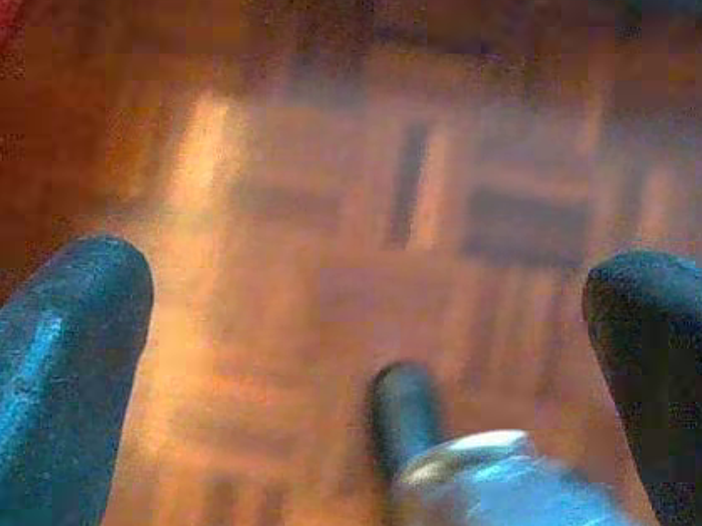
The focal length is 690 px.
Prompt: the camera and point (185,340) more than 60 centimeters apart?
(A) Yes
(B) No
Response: (A) Yes

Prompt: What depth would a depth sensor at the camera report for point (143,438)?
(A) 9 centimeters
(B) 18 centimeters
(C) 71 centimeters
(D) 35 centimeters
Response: (C) 71 centimeters

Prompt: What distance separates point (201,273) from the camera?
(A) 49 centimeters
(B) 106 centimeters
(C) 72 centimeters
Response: (C) 72 centimeters

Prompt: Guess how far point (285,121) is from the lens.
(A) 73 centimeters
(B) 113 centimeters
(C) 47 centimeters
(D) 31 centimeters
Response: (A) 73 centimeters

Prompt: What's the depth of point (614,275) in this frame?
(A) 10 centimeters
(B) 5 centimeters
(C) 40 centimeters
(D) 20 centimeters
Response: (A) 10 centimeters

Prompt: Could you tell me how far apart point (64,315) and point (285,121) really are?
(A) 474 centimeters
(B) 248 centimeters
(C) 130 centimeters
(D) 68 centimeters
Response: (D) 68 centimeters

